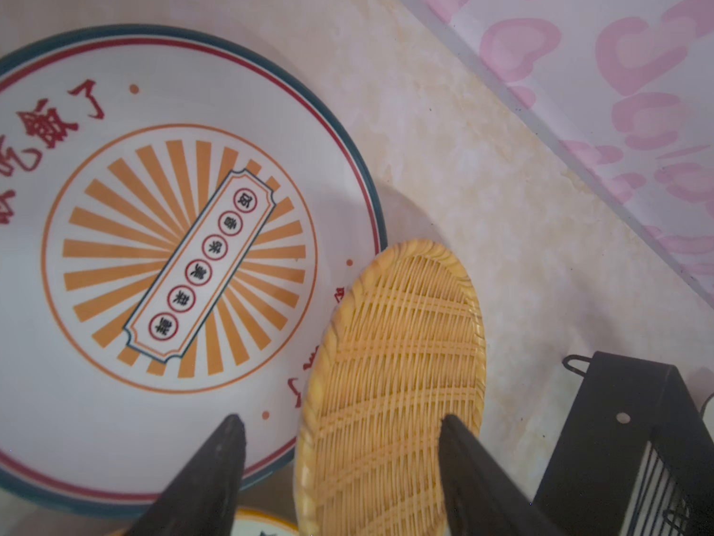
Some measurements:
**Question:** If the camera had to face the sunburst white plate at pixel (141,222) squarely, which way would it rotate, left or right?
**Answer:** left

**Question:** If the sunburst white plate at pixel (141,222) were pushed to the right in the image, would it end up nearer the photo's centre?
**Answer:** yes

